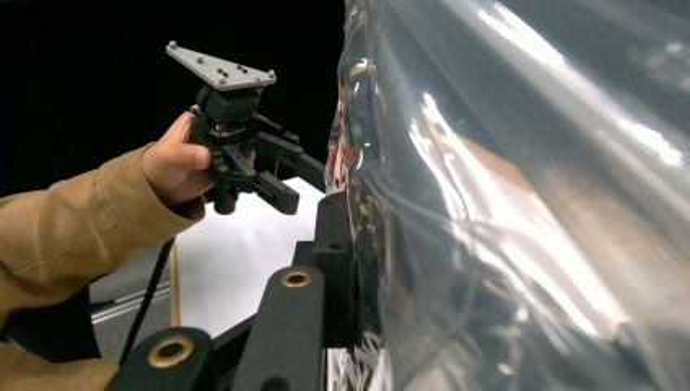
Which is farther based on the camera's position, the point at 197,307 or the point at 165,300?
the point at 165,300

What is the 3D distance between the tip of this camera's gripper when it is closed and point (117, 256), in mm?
387

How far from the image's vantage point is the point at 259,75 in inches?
13.22

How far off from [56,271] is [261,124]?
274mm

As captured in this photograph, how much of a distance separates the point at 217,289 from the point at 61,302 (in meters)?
0.179

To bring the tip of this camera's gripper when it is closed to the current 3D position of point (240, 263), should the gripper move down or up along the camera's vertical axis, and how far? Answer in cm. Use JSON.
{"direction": "down", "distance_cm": 8.3}

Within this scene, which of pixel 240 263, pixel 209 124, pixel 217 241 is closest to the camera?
pixel 209 124

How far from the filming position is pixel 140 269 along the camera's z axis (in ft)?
4.926

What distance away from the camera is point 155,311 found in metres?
1.298

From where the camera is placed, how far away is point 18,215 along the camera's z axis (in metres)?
0.368

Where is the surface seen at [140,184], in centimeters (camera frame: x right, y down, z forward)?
(-20.7, -1.1, 35.8)

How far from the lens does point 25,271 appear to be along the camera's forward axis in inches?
14.67

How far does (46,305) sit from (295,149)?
34.6 centimetres

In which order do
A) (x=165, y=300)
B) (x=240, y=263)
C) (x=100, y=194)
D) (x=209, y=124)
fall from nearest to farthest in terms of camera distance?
1. (x=209, y=124)
2. (x=100, y=194)
3. (x=240, y=263)
4. (x=165, y=300)

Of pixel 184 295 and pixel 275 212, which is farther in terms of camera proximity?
pixel 275 212

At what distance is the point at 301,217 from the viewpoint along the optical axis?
542 millimetres

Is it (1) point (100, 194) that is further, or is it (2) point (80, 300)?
(2) point (80, 300)

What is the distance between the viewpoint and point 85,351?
1.415 feet

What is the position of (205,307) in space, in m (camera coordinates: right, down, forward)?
(-0.163, 0.131, 0.414)

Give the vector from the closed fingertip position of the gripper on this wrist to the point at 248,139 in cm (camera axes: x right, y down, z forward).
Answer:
(-10.3, -6.1, 23.2)

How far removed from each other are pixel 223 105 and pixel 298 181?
13.01 inches

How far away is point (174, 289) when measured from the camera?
0.446 meters

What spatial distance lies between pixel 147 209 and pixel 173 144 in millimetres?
89

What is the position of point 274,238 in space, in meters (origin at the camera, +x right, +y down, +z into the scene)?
(-0.100, 0.062, 0.506)

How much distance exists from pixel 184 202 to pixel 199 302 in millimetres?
121

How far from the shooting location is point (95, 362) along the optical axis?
0.388 m
